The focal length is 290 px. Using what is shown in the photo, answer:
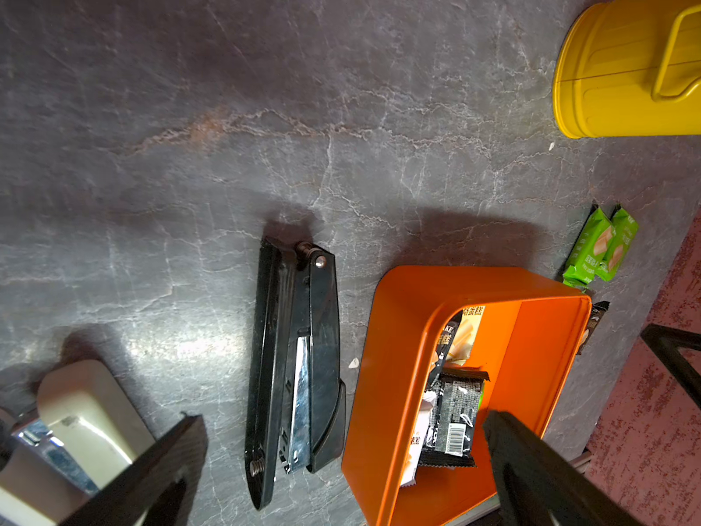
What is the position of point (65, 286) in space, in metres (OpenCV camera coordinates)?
(-0.123, 0.010, 0.126)

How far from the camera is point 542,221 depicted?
0.285m

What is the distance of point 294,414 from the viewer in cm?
17.7

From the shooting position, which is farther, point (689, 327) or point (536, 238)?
point (689, 327)

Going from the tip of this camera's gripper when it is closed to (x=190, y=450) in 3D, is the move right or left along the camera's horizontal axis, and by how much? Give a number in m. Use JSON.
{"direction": "left", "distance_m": 0.046}

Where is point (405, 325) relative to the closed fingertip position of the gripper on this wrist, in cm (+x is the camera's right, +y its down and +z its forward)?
(3.4, -1.4, 8.3)

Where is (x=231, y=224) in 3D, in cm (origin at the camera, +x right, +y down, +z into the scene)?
(-6.1, -1.8, 15.1)

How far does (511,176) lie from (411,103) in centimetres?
11.8

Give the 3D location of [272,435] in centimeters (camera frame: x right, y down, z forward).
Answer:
(-4.2, 8.6, 15.9)

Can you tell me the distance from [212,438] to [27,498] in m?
0.080

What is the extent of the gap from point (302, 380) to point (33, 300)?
0.416 ft

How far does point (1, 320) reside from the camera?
0.119 meters

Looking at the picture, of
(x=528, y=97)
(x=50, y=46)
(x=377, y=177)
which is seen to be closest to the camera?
(x=50, y=46)

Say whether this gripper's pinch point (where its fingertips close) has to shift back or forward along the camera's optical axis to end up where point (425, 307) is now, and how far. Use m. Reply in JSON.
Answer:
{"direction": "forward", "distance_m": 0.076}

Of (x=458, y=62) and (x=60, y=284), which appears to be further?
(x=458, y=62)

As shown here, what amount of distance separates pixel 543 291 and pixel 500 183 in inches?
3.35

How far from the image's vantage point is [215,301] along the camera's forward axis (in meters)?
0.159

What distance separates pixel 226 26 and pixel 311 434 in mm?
207

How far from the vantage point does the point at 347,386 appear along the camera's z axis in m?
0.225

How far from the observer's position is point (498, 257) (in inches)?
10.61

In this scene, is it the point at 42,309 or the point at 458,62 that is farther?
the point at 458,62

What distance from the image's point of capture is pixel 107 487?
66 millimetres

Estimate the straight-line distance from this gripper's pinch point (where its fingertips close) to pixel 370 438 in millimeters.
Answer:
132

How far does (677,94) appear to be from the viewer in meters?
0.176

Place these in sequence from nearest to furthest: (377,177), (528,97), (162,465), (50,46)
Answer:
(162,465) < (50,46) < (377,177) < (528,97)

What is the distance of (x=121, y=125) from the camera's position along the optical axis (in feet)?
0.391

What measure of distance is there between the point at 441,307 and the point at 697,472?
0.708m
